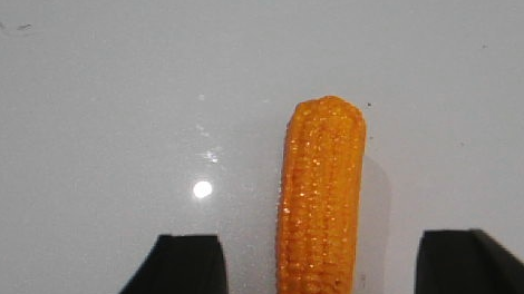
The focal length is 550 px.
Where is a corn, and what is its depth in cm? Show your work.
Position in the image: (327, 127)
Edge pixels: (279, 219), (355, 225)
Span in pixels = √((355 - 279)² + (225 - 219)²) = 76 px
True span ≈ 3.9 cm
Depth = focal length · true span / span in pixels = 550 · 3.9 / 76 = 28.2 cm
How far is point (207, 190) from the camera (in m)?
0.334
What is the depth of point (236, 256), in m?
0.307
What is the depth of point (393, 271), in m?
0.295
